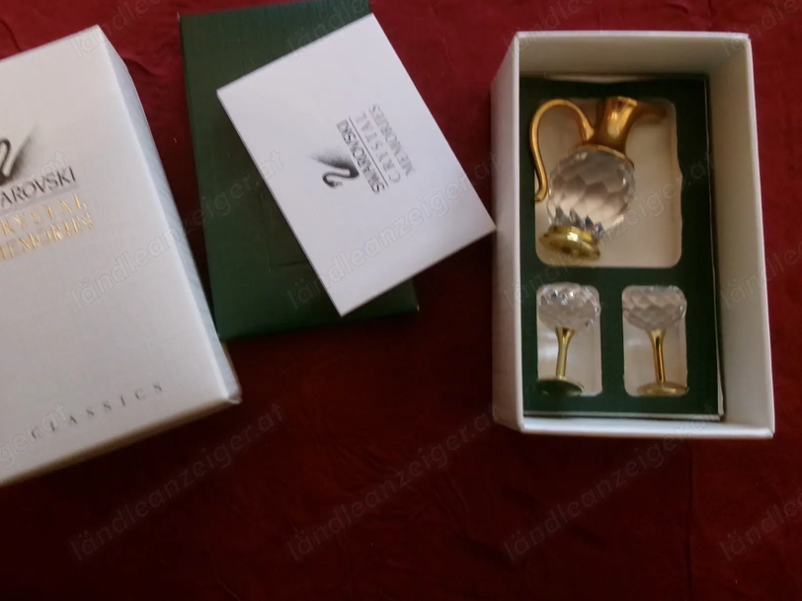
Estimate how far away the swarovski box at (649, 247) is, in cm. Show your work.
Opposite edges: (631, 32), (631, 437)
Actual size ≈ 11.0 cm
Apparent size = 437 − 32 = 405 px
Focal length ≈ 800 px
Depth = focal length × actual size ÷ apparent size = 800 × 11.0 ÷ 405 = 21.7 cm
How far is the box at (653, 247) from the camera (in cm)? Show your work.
Opposite edges: (638, 31), (638, 438)
Actual size ≈ 11.1 cm
Apparent size = 438 − 31 = 407 px
Depth = focal length × actual size ÷ apparent size = 800 × 11.1 ÷ 407 = 21.8 cm
